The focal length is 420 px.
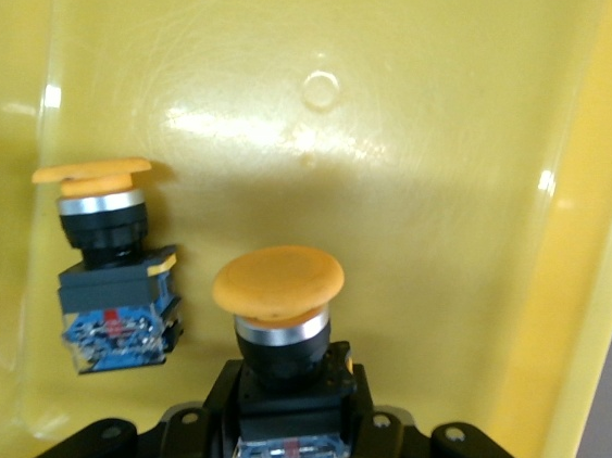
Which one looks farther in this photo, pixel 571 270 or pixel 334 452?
pixel 571 270

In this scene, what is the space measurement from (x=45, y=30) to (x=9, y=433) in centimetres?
17.0

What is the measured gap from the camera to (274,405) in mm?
127

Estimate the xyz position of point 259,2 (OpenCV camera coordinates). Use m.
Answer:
(-0.019, -0.090, 0.169)

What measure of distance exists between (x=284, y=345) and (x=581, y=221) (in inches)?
5.41

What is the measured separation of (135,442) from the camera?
11.3cm

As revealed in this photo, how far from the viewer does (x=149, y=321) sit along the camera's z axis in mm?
161

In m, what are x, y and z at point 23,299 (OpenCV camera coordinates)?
(-0.121, 0.030, 0.184)

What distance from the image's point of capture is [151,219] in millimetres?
182

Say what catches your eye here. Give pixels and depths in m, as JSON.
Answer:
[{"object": "yellow-capped button", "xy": [278, 281], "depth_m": 0.128}]

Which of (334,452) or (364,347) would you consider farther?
(364,347)

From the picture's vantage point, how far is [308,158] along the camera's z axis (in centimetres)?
17.8

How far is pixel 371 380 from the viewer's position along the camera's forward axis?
0.635 ft

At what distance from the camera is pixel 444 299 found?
0.618 ft

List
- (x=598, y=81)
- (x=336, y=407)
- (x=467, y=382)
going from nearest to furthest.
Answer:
(x=336, y=407) < (x=598, y=81) < (x=467, y=382)

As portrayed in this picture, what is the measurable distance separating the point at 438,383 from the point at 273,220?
0.358 ft

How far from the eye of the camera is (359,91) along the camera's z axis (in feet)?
0.572
